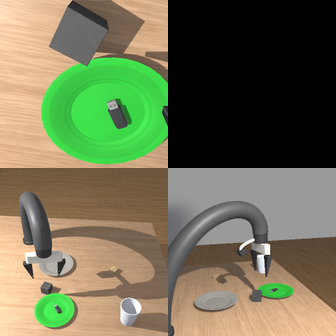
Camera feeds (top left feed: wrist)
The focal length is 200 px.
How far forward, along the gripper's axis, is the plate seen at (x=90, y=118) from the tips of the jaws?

0.117 metres

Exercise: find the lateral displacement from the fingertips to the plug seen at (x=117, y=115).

0.045 metres right

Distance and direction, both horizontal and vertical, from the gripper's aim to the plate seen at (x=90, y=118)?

0.009 metres right and 0.108 metres down

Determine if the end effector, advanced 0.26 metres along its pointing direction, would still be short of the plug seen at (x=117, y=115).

no

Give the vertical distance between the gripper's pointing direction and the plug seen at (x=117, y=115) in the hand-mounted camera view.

0.094 metres down

